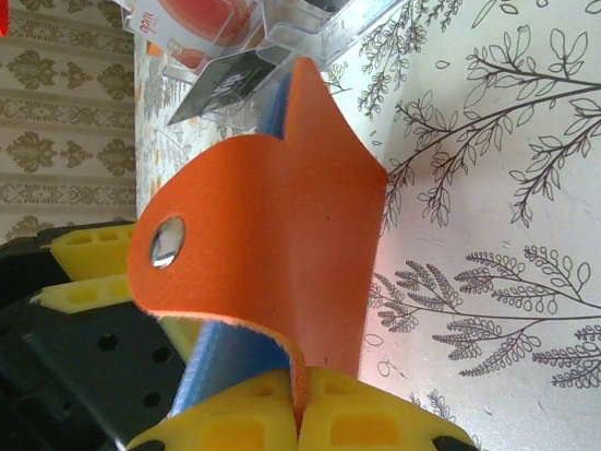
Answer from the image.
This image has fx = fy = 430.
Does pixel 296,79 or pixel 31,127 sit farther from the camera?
pixel 31,127
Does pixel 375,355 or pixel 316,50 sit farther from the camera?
pixel 316,50
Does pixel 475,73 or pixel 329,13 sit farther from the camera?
pixel 329,13
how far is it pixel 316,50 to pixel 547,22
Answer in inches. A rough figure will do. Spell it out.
four inches
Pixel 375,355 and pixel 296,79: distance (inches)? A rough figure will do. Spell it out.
four inches
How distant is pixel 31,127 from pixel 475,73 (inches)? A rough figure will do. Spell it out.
thirty inches
